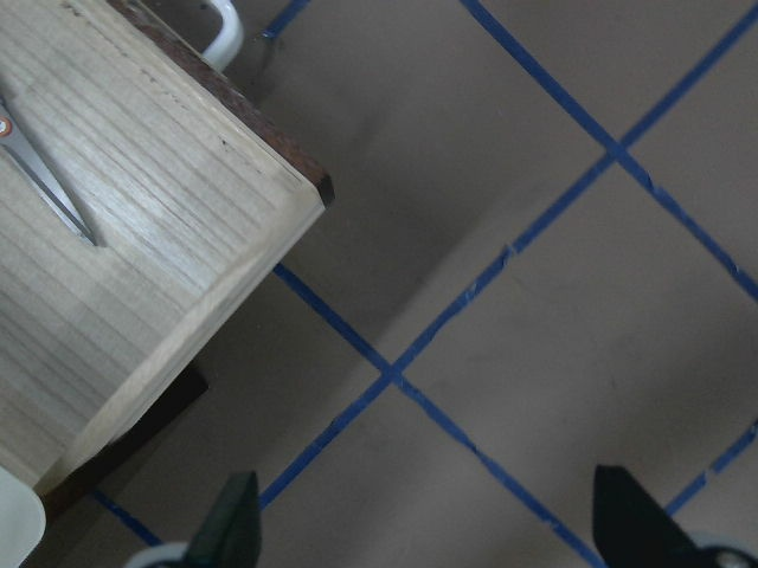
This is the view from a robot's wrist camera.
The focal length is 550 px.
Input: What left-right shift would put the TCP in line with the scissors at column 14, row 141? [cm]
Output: 21.4 left
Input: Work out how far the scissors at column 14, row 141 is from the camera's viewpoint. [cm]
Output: 30.1
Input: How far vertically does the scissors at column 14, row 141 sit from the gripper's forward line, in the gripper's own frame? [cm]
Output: 12.0 up
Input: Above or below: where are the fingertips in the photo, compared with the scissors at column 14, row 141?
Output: below
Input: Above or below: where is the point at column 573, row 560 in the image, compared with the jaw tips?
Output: below
